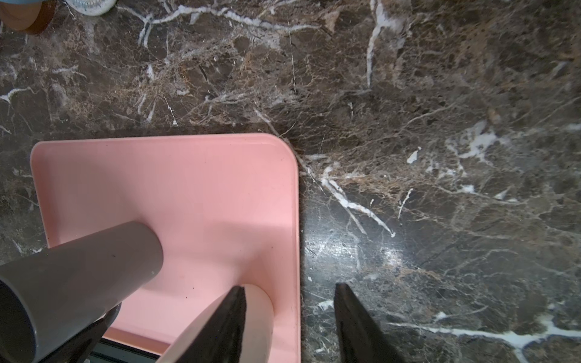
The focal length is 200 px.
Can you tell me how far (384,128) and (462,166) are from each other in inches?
2.63

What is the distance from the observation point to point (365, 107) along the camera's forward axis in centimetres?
17.7

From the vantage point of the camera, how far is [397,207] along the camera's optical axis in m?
0.182

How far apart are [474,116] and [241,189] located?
0.211 meters

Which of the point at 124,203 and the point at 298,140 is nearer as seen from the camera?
the point at 298,140

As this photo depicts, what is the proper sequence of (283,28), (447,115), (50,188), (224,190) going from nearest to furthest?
(447,115)
(283,28)
(224,190)
(50,188)

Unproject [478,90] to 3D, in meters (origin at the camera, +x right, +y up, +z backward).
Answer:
(0.143, 0.064, -0.155)

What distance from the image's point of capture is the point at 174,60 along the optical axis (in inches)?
8.56

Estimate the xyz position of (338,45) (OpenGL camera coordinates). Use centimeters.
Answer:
(4.1, 10.8, -17.5)

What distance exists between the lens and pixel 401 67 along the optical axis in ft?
0.543

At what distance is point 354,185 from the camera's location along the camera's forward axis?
189 millimetres

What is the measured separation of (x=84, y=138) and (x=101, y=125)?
37 mm

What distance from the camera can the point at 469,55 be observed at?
0.502ft

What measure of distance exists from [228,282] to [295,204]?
127 millimetres

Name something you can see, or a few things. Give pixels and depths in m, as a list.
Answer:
- grey cup (79, 276): 0.173 m

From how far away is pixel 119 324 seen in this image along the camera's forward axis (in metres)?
0.304

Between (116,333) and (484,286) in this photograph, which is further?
(116,333)

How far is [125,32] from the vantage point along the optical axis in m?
0.228
